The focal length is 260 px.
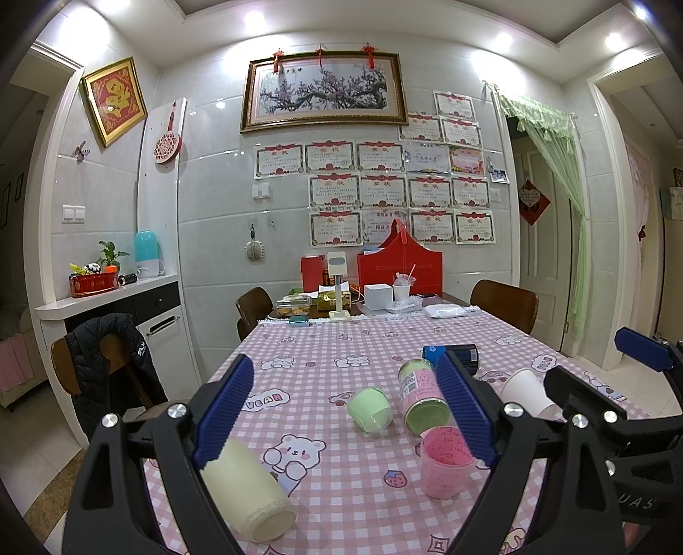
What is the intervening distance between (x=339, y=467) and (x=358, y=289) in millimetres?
1050

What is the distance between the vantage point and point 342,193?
1.360m

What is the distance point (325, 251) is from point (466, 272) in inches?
32.95

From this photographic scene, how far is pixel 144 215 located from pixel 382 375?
1.689 meters

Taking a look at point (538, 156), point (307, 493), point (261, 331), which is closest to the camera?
point (307, 493)

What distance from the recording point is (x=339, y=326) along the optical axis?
2.747 feet

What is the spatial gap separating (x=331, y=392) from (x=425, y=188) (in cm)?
127.0

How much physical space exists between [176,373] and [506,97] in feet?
9.271

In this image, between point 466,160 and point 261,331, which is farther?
point 466,160

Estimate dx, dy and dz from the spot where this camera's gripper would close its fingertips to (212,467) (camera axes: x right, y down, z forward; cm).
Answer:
(-13.1, 14.8, 6.2)

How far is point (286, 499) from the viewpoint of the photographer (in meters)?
0.179

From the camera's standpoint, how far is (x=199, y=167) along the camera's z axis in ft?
4.259

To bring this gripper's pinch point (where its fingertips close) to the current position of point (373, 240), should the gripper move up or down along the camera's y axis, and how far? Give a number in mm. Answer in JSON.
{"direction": "up", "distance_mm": 276}

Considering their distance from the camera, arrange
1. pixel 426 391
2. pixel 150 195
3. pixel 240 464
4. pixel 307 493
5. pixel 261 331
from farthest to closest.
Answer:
1. pixel 150 195
2. pixel 261 331
3. pixel 426 391
4. pixel 307 493
5. pixel 240 464

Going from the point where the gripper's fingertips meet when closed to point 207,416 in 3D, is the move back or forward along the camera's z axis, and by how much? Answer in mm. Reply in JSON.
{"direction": "back", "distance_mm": 60}

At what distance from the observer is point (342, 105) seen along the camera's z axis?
1.258 metres

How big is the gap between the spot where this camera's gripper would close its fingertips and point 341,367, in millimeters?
458

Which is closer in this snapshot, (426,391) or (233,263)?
(426,391)

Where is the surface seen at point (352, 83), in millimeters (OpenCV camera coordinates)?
(53, -1206, 1233)

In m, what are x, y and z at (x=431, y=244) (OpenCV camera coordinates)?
(0.496, -0.233, 1.418)

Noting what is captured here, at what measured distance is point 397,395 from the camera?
441mm

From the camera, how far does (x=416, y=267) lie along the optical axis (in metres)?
1.228

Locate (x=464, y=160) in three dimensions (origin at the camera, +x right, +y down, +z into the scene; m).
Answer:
(0.730, -0.755, 1.341)

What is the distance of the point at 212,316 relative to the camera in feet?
4.749

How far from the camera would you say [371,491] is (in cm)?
23.3

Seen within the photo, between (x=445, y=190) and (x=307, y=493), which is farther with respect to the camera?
(x=445, y=190)

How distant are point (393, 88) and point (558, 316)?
2.258m
